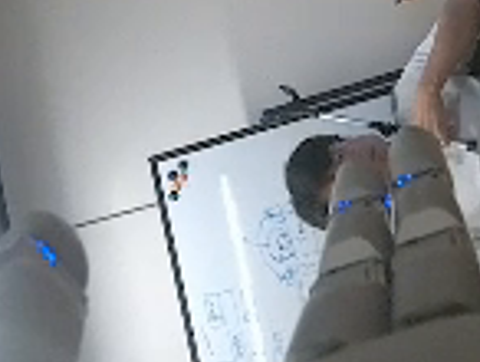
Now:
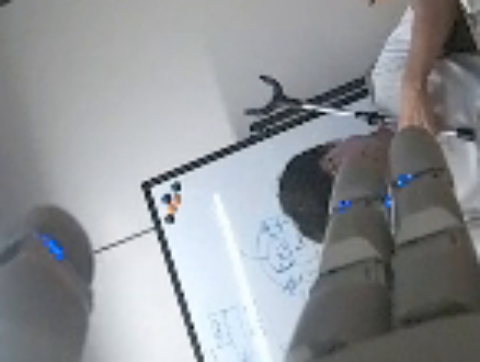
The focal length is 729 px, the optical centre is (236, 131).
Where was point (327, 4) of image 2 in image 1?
out of view
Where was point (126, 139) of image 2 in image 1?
[139, 114]
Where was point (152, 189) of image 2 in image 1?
[159, 164]
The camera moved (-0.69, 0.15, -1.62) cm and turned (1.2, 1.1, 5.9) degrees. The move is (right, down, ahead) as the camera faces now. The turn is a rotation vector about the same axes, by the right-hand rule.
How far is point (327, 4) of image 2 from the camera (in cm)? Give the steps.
Match in image 1: out of view, so can't triangulate
Estimated depth ≈ 235.1 cm
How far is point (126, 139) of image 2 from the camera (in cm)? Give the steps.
Match in image 1: (139, 114)
Lens distortion: small
With the camera's turn undone = (139, 114) rotated by (-1.2, -1.1, -5.9) degrees = (124, 140)
Parallax in x = 124 - 126 = -2 px, too small to triangulate
Estimated depth ≈ 249.2 cm
